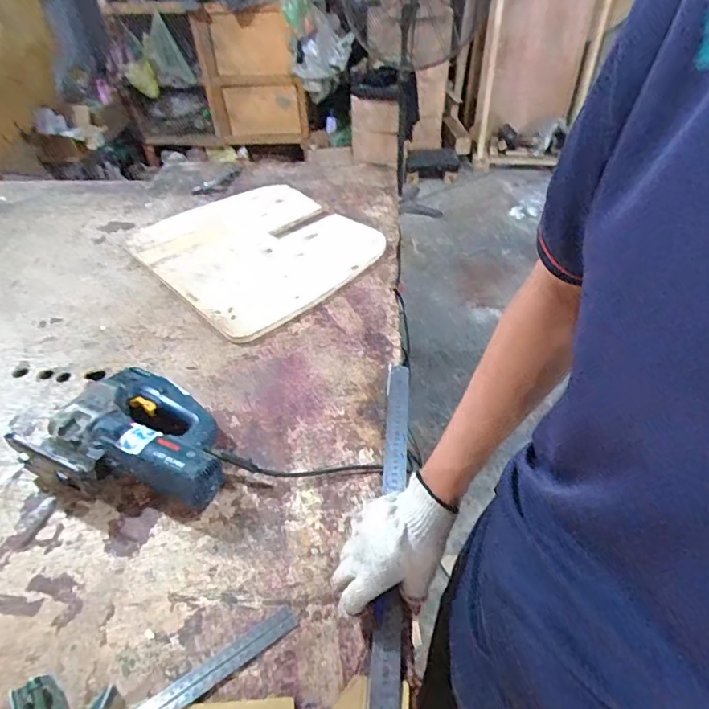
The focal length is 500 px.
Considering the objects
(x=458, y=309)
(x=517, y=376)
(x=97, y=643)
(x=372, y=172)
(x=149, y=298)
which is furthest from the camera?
(x=458, y=309)

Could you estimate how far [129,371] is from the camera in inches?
28.64

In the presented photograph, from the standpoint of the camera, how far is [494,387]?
0.479m

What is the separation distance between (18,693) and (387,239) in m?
0.874

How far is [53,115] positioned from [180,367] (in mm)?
2158

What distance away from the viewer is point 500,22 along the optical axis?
211.3 centimetres

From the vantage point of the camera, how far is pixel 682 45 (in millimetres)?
210

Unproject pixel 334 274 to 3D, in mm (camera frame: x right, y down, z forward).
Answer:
(-39, -151, 947)

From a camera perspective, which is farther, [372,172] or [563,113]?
[563,113]

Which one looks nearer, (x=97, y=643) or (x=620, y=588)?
(x=620, y=588)

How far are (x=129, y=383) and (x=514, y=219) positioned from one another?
78.28 inches

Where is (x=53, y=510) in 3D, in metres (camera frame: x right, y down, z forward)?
(-0.377, 0.195, 0.627)

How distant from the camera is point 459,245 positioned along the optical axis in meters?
2.197

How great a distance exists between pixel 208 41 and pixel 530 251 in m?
1.806

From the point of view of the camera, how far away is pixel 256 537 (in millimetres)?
598

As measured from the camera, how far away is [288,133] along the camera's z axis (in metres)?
2.571

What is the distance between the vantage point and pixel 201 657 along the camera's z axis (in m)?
0.504

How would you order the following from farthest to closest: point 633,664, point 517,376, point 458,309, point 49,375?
point 458,309
point 49,375
point 517,376
point 633,664

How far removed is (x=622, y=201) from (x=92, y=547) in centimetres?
63.8

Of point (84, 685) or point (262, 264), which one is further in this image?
point (262, 264)

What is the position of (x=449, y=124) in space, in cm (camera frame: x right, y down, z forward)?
(49.8, -120.4, 261.5)

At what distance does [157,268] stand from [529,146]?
211.0 cm

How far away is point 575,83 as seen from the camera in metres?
2.394
